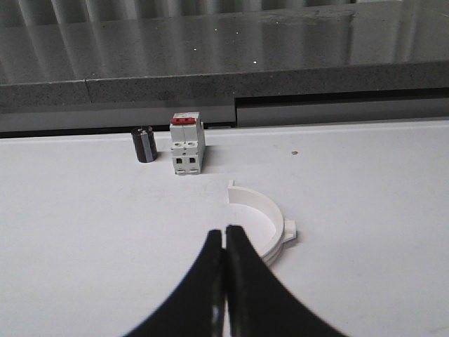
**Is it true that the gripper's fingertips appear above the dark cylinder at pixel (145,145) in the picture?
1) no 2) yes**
1

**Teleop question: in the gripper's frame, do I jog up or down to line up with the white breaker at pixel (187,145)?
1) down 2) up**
1

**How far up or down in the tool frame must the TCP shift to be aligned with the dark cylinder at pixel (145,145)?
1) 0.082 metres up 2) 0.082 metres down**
2

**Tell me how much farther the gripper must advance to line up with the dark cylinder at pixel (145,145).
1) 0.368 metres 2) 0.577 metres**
1

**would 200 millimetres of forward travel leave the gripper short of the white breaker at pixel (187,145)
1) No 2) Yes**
2

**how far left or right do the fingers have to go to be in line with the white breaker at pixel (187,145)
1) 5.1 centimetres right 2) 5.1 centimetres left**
2

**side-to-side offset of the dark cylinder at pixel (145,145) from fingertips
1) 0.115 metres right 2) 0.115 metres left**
2

